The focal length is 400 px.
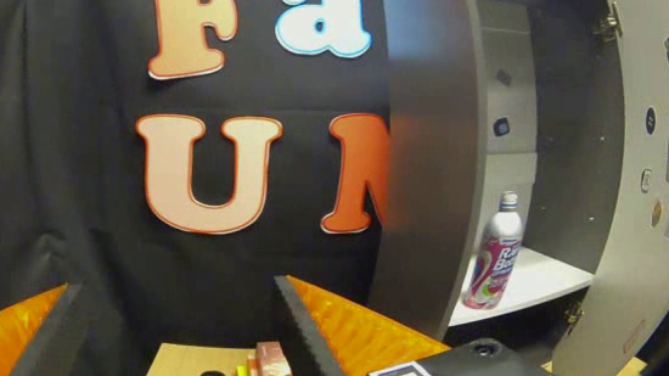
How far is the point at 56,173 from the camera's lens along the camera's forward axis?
74.9 centimetres

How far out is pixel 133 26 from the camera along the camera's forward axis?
77.3 cm

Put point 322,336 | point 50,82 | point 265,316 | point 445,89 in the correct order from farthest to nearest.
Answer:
point 265,316, point 50,82, point 445,89, point 322,336

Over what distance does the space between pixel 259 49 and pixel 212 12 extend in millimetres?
160

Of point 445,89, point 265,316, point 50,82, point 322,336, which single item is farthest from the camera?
point 265,316

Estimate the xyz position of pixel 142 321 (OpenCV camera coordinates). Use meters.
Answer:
(-0.468, 0.439, 0.919)

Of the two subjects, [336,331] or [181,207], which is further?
[181,207]

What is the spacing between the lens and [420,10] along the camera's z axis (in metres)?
0.60

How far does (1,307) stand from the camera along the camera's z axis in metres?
0.58

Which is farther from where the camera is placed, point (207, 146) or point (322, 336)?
point (207, 146)

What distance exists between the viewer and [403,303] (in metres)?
0.70

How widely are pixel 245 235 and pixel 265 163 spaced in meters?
0.20

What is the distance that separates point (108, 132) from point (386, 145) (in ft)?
2.23

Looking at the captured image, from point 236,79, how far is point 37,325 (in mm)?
836

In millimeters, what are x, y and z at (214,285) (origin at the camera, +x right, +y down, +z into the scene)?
(-275, 283, 919)

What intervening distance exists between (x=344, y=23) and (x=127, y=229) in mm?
793

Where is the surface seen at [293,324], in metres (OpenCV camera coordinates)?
(-0.010, 0.054, 0.130)

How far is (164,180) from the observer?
849mm

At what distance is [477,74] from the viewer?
47.0 centimetres

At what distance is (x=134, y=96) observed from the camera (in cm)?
81.1

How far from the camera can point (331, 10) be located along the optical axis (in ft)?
2.85

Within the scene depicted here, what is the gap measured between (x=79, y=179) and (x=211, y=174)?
0.33m

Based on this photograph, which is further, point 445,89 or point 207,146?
point 207,146
